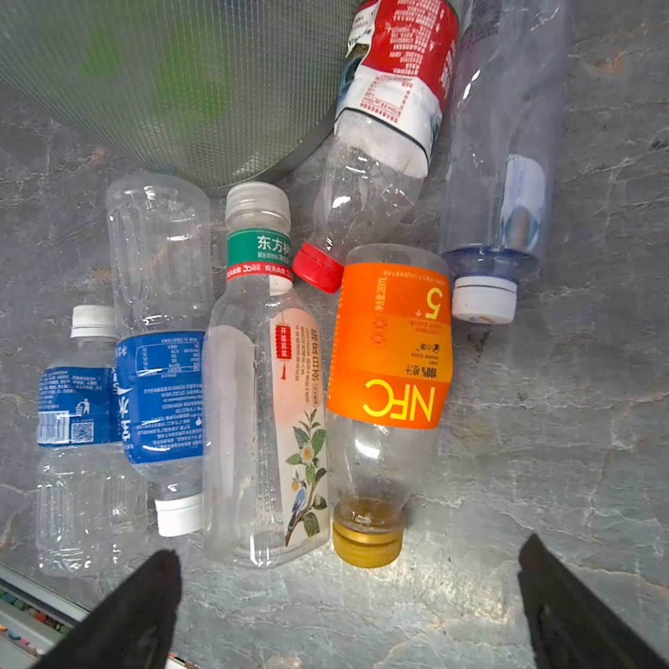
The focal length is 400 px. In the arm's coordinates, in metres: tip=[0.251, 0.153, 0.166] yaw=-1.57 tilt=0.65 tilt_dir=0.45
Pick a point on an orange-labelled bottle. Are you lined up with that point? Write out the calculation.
Orange-labelled bottle: at (390, 346)
Spot straight below the gripper: (420, 469)
Offset right in the picture ~ -0.010 m
Offset up in the picture ~ 0.061 m
Picture right, in the arm's axes = (cos(yaw), sin(yaw)) = (cos(-1.57), sin(-1.57)) = (0.001, -1.000)
Picture up, in the arm's axes = (-sin(yaw), cos(yaw)) = (1.000, 0.001)
Move = offset right * picture right + offset up * picture up = -0.010 * (0.001, -1.000) + 0.061 * (1.000, 0.001) = (0.061, 0.010) m
Goal = tip + move = (0.251, 0.153) + (0.061, 0.010) = (0.312, 0.163) m
Length of the move = sqrt(0.061**2 + 0.010**2) = 0.062 m
Lined up (within 0.02 m)? 0.062 >= 0.02, so no
